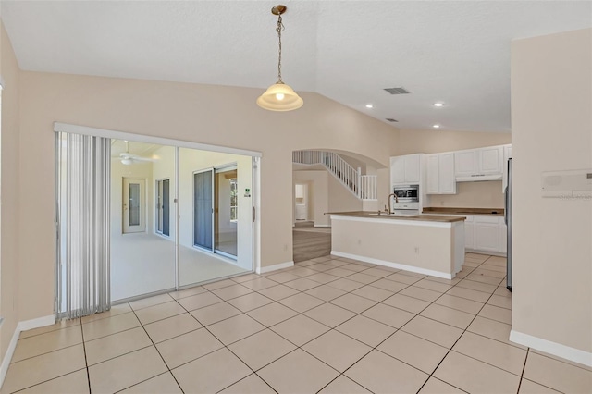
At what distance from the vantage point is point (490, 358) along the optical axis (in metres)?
2.27

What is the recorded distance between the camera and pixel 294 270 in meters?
5.04

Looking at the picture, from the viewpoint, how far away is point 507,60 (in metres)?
3.21

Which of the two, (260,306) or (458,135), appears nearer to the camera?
(260,306)

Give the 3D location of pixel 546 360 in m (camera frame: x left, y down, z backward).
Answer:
(-2.08, 1.36, -2.26)

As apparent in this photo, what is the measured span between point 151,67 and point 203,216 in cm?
334

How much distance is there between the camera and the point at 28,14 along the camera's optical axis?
2.17 metres

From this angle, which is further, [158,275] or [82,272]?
[158,275]

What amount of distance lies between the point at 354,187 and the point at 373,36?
8.13 m

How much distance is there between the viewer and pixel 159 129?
12.3 ft

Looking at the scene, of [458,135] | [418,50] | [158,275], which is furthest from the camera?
[458,135]

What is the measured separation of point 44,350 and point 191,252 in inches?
147

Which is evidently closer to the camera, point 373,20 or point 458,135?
point 373,20

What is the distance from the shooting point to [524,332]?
8.18 ft

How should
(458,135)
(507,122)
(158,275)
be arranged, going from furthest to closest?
(458,135)
(507,122)
(158,275)

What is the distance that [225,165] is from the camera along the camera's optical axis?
540 centimetres

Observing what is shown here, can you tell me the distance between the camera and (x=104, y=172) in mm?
3254

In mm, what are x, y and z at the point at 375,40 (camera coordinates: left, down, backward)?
(-899, -1783, -3088)

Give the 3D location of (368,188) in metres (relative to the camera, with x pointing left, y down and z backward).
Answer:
(-2.74, -0.33, -10.24)

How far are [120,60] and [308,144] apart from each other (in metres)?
3.40

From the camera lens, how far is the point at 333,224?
253 inches

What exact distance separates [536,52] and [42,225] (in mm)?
5152

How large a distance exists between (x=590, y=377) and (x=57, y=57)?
17.8 feet
